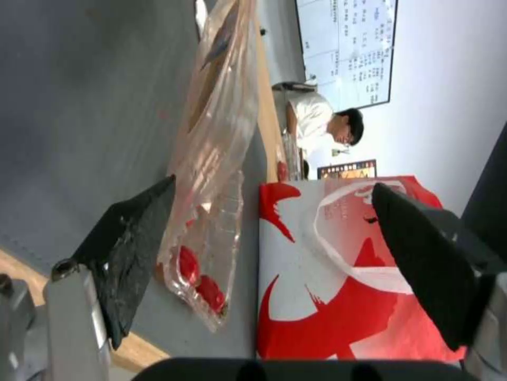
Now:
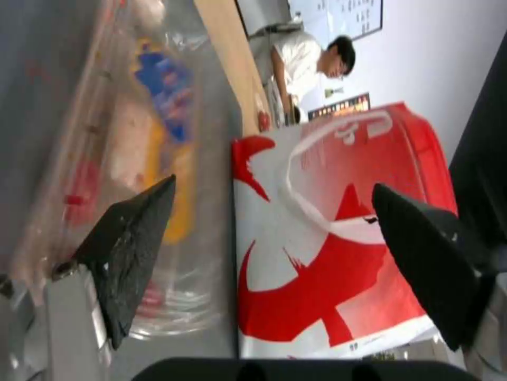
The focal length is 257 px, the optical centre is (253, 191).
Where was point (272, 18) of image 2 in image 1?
[288, 76]
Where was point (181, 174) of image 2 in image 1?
[228, 205]
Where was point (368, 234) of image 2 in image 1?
[383, 282]
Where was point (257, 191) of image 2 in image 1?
[283, 232]
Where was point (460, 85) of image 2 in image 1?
[462, 166]
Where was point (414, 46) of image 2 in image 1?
[420, 122]
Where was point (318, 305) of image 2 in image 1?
[334, 341]
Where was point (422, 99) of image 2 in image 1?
[425, 172]
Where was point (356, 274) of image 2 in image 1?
[369, 317]
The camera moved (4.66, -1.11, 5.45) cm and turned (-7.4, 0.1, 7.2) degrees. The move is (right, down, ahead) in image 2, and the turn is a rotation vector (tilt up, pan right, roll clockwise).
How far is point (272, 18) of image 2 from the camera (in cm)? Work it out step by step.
Match in image 1: (288, 76)
Lens distortion: small, but non-square pixels can throw off triangulation
Depth ≈ 334.8 cm
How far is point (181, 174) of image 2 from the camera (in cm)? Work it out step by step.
Match in image 1: (228, 205)
Lens distortion: small
Corrected for the turn = (228, 205) rotated by (7.4, -0.1, -7.2) degrees = (227, 175)
Shift in x = 227 - 181 = 46 px
Pixels from centre = 227 - 253 = -26 px
Depth = (focal length * move right - pixels from centre * move ahead) / shift = (257 * 4.66 - (-26) * 5.45) / 46 = (1197.62 - (-141.7)) / 46 = 1339.32 / 46 = 29.1 cm
